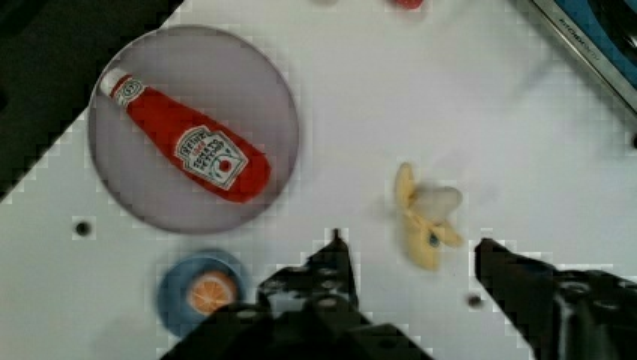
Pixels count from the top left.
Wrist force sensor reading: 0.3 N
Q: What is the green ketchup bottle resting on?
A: The ketchup bottle is red, not green, and it is resting on a round greyish-purple plate.
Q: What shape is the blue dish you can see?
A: The blue dish is round.
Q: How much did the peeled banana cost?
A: I can't tell its price.
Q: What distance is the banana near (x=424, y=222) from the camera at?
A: Estimated at 0.567 meters.
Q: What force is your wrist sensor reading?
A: My wrist force sensor is reading 0.3 N.
